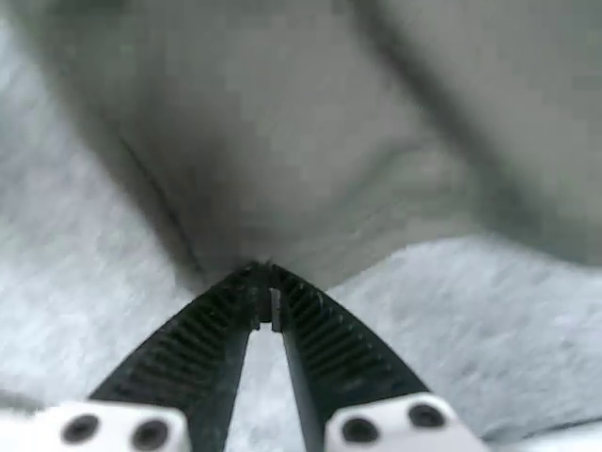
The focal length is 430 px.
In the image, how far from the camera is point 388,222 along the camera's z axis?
6.08 inches

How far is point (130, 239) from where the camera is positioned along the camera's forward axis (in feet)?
0.54

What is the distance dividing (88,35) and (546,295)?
0.592 feet

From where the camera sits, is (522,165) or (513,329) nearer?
(522,165)

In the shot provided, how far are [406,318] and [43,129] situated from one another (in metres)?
0.15

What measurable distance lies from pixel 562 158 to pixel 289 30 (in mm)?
92

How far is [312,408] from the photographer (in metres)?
0.09

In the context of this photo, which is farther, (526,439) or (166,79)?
(526,439)

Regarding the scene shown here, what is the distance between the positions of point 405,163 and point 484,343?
0.09 meters

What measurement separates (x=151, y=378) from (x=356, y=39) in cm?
10.8

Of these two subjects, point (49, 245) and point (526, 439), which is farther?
point (526, 439)

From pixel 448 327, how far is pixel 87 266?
14.8 cm

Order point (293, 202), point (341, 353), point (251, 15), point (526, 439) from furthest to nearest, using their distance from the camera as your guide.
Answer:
point (526, 439) → point (293, 202) → point (251, 15) → point (341, 353)

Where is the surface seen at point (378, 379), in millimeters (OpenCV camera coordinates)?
(17, 33, 89)

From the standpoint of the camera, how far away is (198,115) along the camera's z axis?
141mm

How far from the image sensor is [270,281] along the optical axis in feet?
0.44

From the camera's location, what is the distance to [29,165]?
0.15m

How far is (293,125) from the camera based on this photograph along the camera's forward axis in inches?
5.60

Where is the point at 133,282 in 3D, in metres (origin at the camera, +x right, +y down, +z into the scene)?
(-0.067, 0.026, 0.176)

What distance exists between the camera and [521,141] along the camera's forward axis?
5.21 inches

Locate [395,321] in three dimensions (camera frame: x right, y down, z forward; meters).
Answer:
(0.040, 0.040, 0.171)

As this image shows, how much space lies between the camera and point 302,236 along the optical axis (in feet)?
0.51

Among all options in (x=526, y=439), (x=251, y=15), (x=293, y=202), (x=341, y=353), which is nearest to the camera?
(x=341, y=353)
